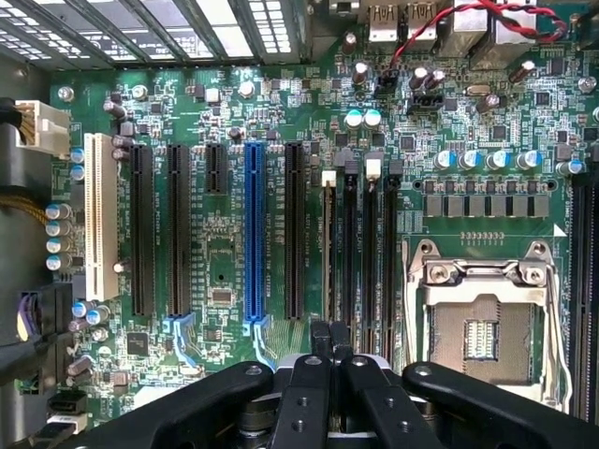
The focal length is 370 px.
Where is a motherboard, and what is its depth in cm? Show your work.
Location: (246, 205)
Edges: (49, 231), (572, 216)
Size in the image = √((572 − 49)² + (231 − 216)²) = 523 px
Real size ≈ 27.0 cm
Depth = focal length × real size / size in the image = 370 × 27.0 / 523 = 19.1 cm
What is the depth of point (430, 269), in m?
0.184
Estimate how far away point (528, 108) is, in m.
0.183
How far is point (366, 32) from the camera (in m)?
0.183
